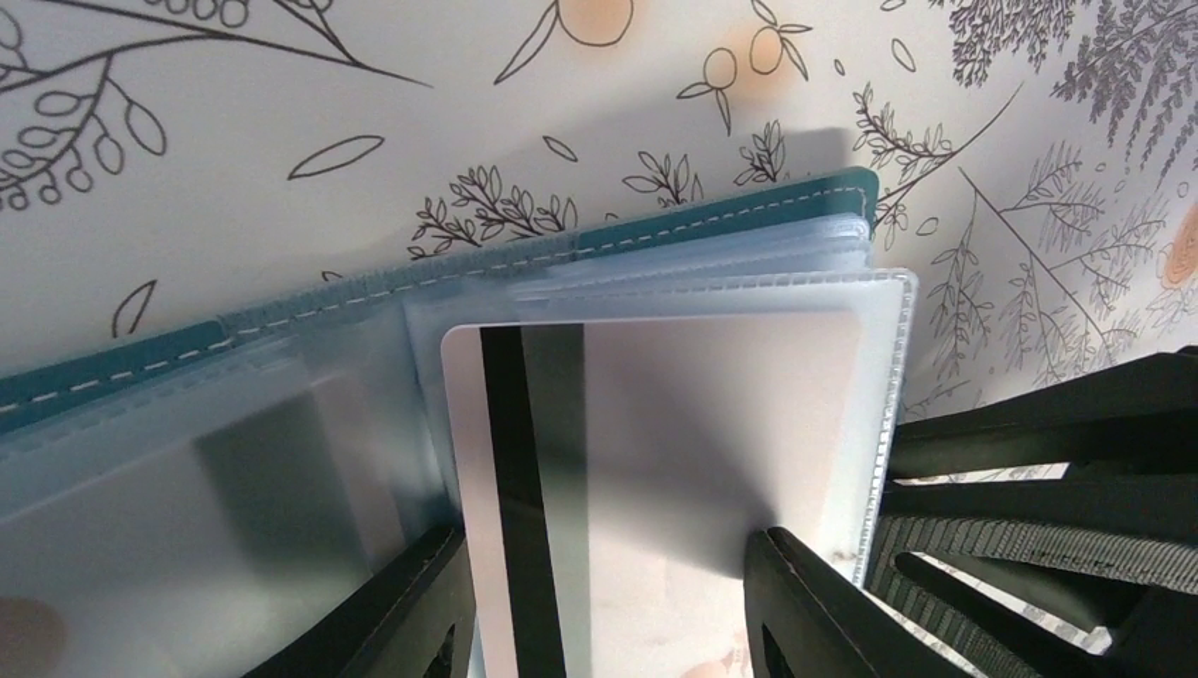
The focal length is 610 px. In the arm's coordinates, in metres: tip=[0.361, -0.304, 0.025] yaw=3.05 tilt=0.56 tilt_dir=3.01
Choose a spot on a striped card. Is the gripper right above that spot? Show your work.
Striped card: at (650, 466)
Where the gripper would land: (613, 558)
Offset right in the image ≈ 0.005 m
Offset up in the image ≈ 0.018 m
Image right, in the arm's axes = (cos(yaw), sin(yaw)) = (cos(3.05), sin(3.05)) = (-0.996, 0.091)
Image up, in the arm's axes = (-sin(yaw), cos(yaw)) = (-0.091, -0.996)
Move = offset right × image right + offset up × image up = 0.005 × (-0.996, 0.091) + 0.018 × (-0.091, -0.996) = (-0.007, -0.017) m
Target = tip + move = (0.361, -0.304) + (-0.007, -0.017) = (0.354, -0.321) m
Distance to move = √((-0.007)² + (-0.017)²) = 0.018 m
Lined up (within 0.02 m)? 0.018 < 0.02, so yes
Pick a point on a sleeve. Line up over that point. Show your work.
Sleeve: at (883, 367)
Where the gripper would land: (613, 558)
Offset right in the image ≈ 0.037 m
Offset up in the image ≈ 0.030 m
Image right, in the arm's axes = (cos(yaw), sin(yaw)) = (cos(3.05), sin(3.05)) = (-0.996, 0.091)
Image up, in the arm's axes = (-sin(yaw), cos(yaw)) = (-0.091, -0.996)
Move = offset right × image right + offset up × image up = 0.037 × (-0.996, 0.091) + 0.030 × (-0.091, -0.996) = (-0.040, -0.027) m
Target = tip + move = (0.361, -0.304) + (-0.040, -0.027) = (0.321, -0.331) m
Distance to move = √((-0.040)² + (-0.027)²) = 0.048 m
Lined up already (within 0.02 m)? 0.048 ≥ 0.02, so no
